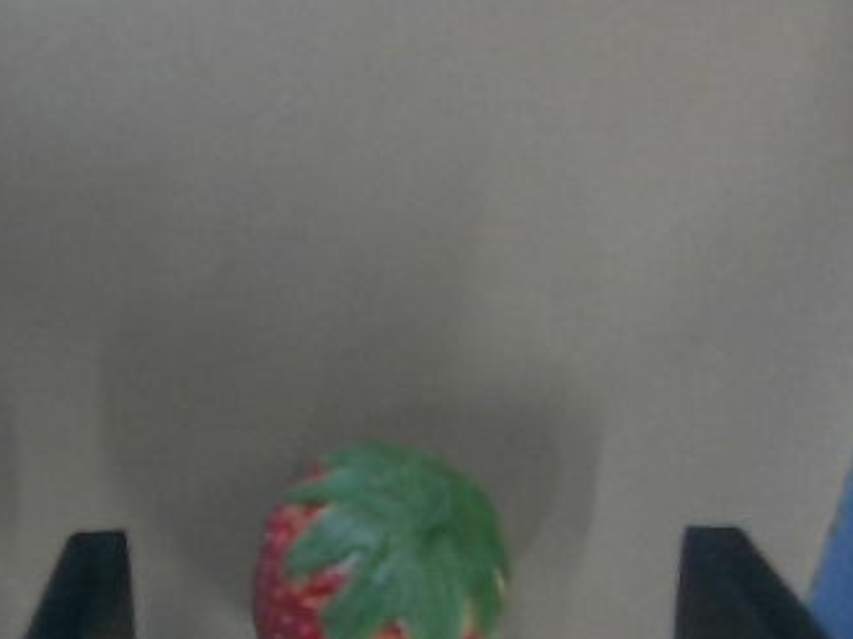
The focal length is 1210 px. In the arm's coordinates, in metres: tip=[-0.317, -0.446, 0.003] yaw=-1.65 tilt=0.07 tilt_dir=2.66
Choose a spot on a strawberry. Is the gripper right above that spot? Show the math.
Strawberry: pixel (381, 565)
Going straight down, the gripper lands at: (405, 593)
Offset right in the picture: about -0.003 m
Offset up in the picture: about 0.014 m
Picture right, in the arm's axes = (cos(yaw), sin(yaw)) = (cos(-1.65), sin(-1.65)) = (-0.079, -0.997)
Picture up, in the arm's axes = (-sin(yaw), cos(yaw)) = (0.997, -0.079)
Move = offset right * picture right + offset up * picture up = -0.003 * (-0.079, -0.997) + 0.014 * (0.997, -0.079) = (0.014, 0.002) m
Target = tip + move = (-0.317, -0.446) + (0.014, 0.002) = (-0.303, -0.444) m
Distance to move = sqrt(0.014^2 + 0.002^2) = 0.014 m
Lined up (within 0.02 m)? 0.014 < 0.02, so yes
